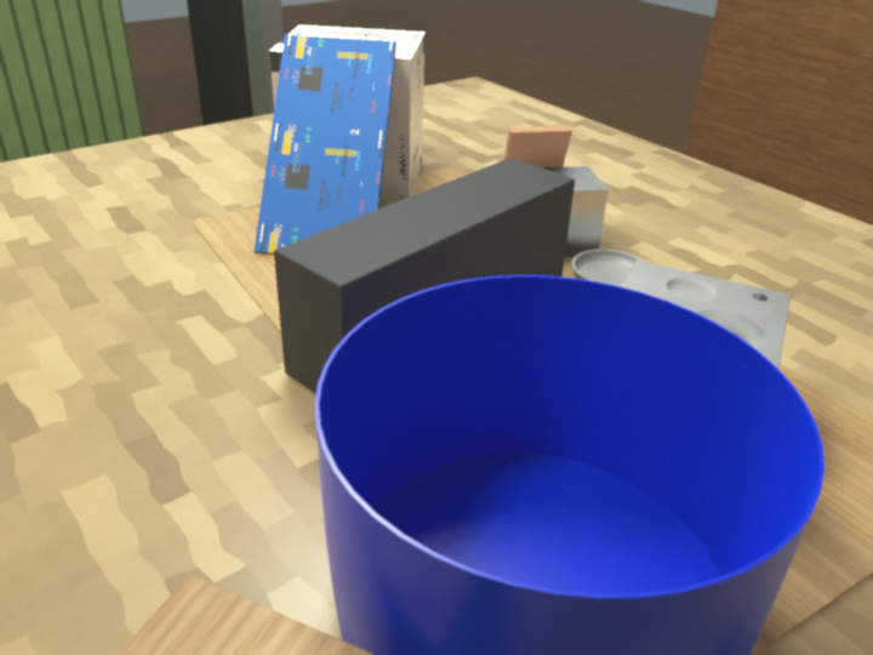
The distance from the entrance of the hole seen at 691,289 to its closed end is 0.3 cm.
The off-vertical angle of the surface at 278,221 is 44 degrees.
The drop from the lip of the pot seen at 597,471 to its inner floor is 11.8 cm.
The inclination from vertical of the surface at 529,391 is 2 degrees.
